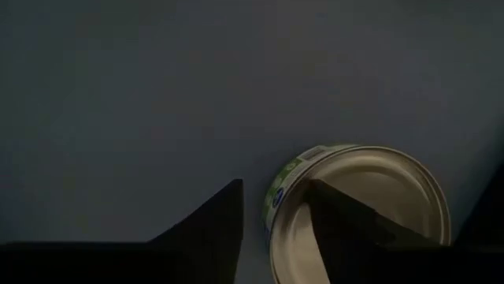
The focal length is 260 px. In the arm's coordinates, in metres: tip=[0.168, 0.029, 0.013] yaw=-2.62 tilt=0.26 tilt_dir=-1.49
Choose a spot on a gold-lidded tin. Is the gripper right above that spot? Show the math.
Gold-lidded tin: at (376, 174)
Spot straight below the gripper: (278, 186)
Offset right in the image ~ 0.043 m
Offset up in the image ~ 0.004 m
Image right, in the arm's axes = (cos(yaw), sin(yaw)) = (cos(-2.62), sin(-2.62)) = (-0.867, -0.498)
Image up, in the arm's axes = (-sin(yaw), cos(yaw)) = (0.498, -0.867)
Move = offset right * image right + offset up * image up = 0.043 * (-0.867, -0.498) + 0.004 * (0.498, -0.867) = (-0.035, -0.025) m
Target = tip + move = (0.168, 0.029) + (-0.035, -0.025) = (0.133, 0.004) m
Distance to move = sqrt((-0.035)**2 + (-0.025)**2) = 0.043 m
Lined up (within 0.02 m)? 0.043 >= 0.02, so no
